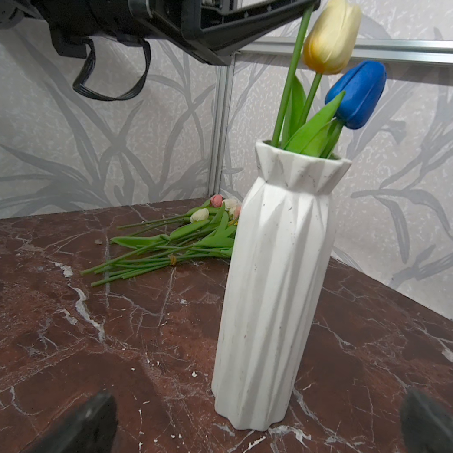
the blue tulip seen at column 362, row 80 physical width - 3.0 cm
depth of the white vase seen at column 284, row 236 - 20.5 cm
the green stem seen at column 276, row 136 range from camera - 20.9 cm
the blue tulip seen at column 362, row 80 distance from lens - 19.5 cm
